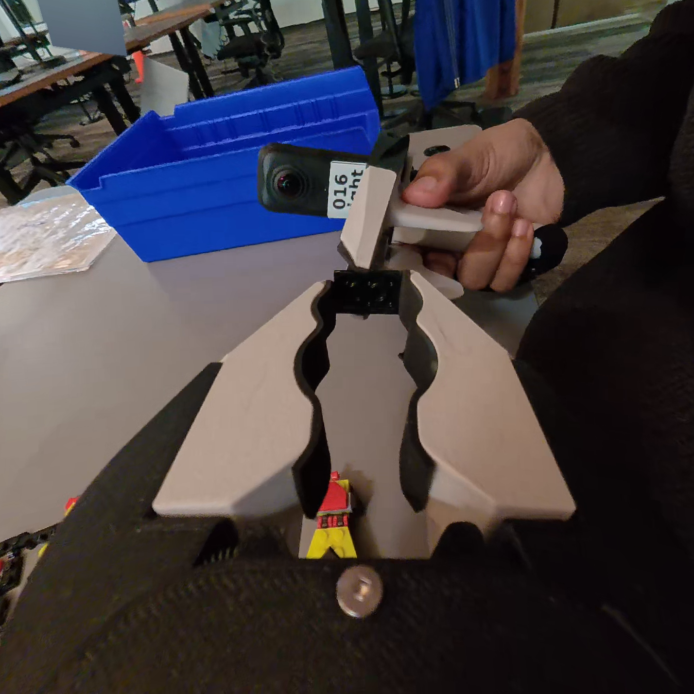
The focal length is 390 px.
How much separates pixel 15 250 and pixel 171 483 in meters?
0.638

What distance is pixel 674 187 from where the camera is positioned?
0.179 metres

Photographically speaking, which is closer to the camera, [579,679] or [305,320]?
[579,679]

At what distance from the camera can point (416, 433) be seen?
7.7cm

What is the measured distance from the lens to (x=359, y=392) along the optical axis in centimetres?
26.8

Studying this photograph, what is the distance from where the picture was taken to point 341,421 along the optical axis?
256 mm

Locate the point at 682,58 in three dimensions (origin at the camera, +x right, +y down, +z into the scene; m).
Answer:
(0.203, -0.175, 0.217)

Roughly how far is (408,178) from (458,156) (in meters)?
0.032

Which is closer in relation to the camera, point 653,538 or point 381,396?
point 653,538

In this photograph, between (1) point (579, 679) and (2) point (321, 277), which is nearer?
(1) point (579, 679)

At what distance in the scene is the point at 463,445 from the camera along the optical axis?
74mm

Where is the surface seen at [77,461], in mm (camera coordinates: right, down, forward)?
(-183, 77, 282)

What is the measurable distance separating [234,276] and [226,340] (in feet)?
0.300

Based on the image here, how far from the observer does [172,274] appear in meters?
0.420

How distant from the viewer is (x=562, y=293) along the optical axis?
26.8cm

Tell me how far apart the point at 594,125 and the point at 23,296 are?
57.2 centimetres

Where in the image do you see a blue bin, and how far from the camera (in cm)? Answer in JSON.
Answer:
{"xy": [223, 170], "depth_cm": 35.3}

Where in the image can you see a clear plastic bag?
(11, 241)

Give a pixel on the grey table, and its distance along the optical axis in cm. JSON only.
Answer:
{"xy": [77, 362], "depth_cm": 35.4}

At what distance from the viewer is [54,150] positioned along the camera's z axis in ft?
11.764
